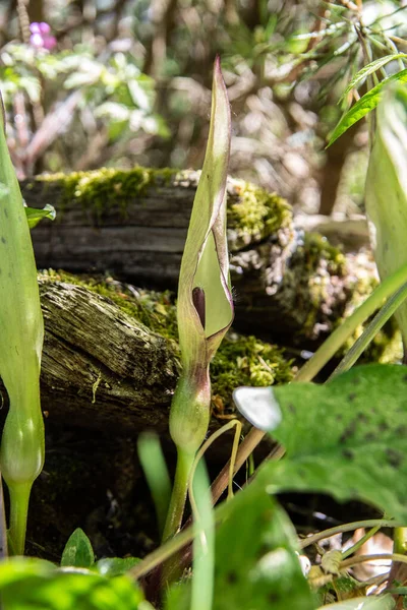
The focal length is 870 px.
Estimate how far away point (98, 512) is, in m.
0.544
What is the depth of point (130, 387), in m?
0.456
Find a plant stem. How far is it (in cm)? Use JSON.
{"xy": [346, 529], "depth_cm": 37.3}
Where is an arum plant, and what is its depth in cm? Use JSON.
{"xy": [200, 299], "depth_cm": 40.6}
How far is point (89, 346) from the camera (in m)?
0.448
